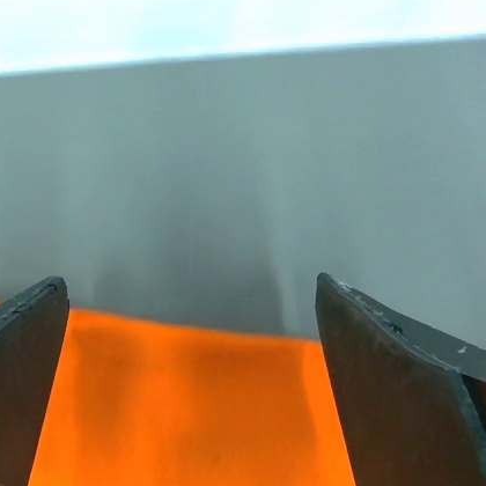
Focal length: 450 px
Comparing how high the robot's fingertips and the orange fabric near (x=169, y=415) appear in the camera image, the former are higher.
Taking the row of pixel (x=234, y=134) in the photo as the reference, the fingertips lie below it.
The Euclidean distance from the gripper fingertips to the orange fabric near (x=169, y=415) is 1.9 inches.
